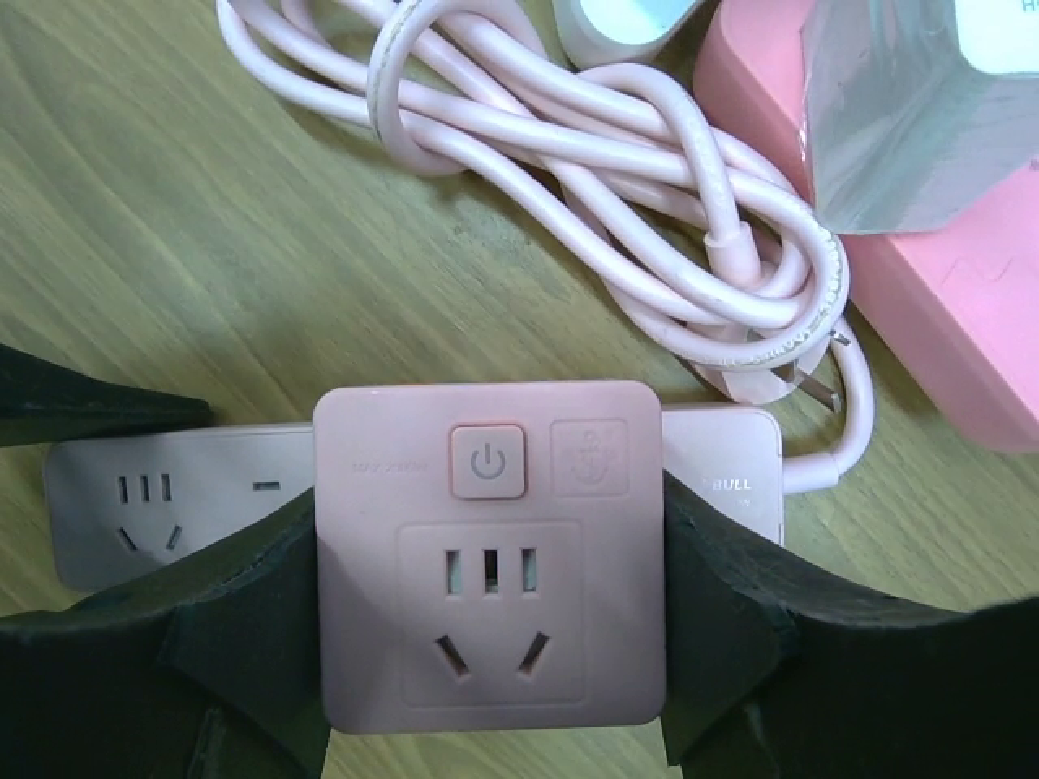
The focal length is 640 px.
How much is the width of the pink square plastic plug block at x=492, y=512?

Close to 56mm.

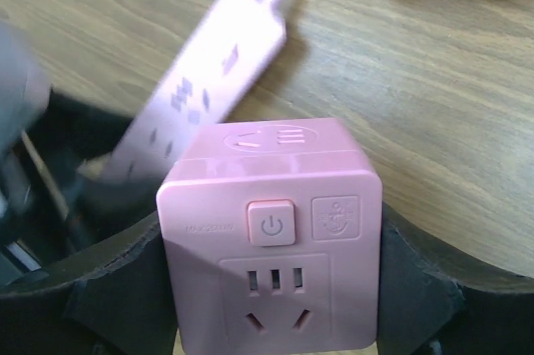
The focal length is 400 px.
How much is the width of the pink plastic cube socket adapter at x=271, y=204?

Close to 59mm.

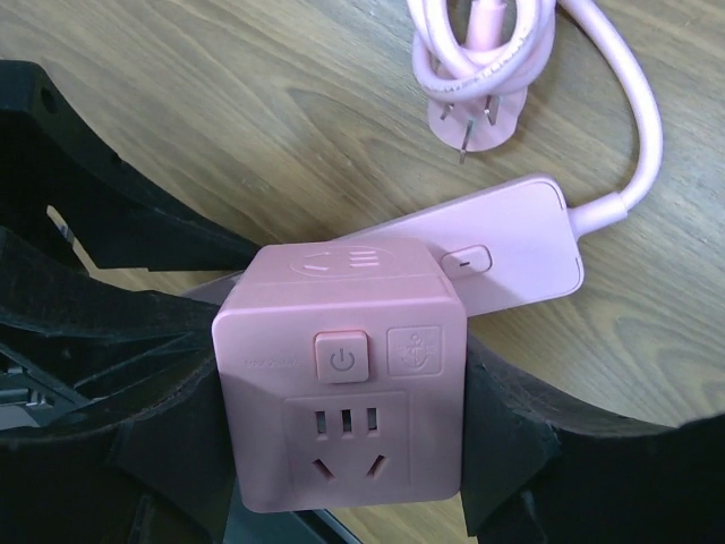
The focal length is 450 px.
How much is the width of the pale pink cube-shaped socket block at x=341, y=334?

Close to 57mm.

